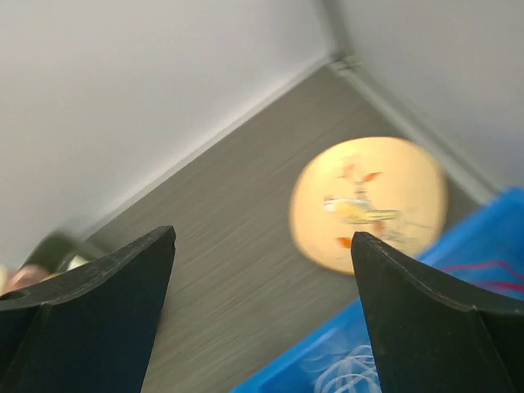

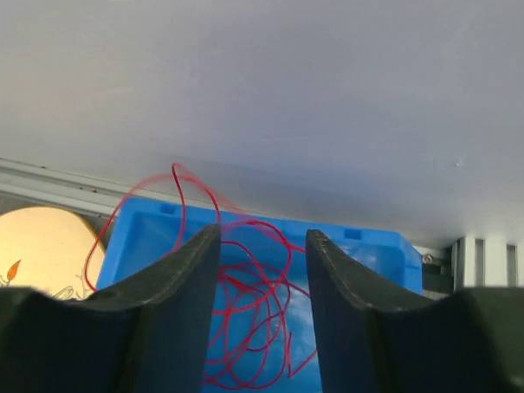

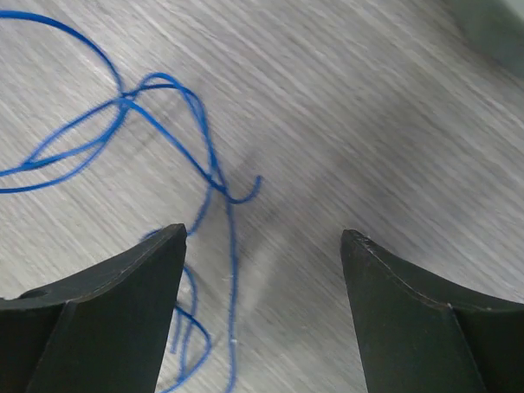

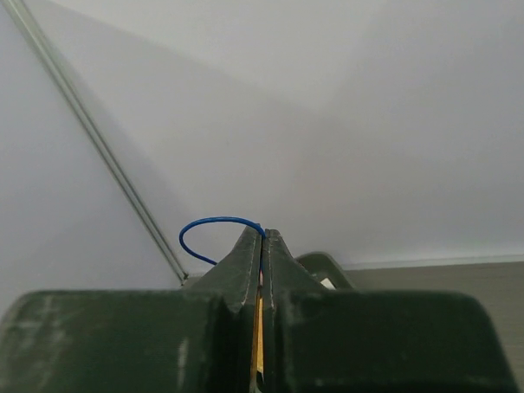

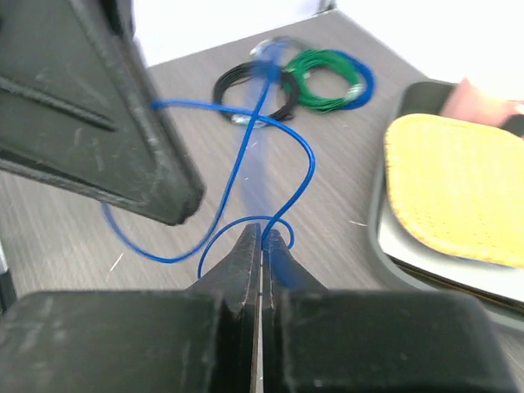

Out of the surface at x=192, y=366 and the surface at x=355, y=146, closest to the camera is the surface at x=192, y=366.
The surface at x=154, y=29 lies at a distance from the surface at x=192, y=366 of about 67 centimetres.
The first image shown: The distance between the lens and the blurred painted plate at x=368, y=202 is 44 centimetres.
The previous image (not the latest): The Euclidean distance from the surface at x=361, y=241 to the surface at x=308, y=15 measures 51 centimetres.
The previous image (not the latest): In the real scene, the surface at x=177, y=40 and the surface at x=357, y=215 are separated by 55 centimetres, point to point.
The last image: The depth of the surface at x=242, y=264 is 10 centimetres.
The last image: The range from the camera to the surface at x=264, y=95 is 54 centimetres.
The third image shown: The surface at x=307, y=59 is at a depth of 15 centimetres.
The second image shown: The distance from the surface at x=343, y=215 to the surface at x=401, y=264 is 9 centimetres.
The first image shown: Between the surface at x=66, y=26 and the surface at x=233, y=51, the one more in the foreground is the surface at x=66, y=26.
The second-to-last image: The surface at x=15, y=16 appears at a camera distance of 82 centimetres.
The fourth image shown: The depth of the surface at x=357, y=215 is 78 centimetres.
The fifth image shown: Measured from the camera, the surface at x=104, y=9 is 12 centimetres away.
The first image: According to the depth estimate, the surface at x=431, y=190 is 40 centimetres from the camera.
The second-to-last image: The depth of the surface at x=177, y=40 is 73 centimetres.
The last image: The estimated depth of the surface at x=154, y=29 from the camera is 60 centimetres.
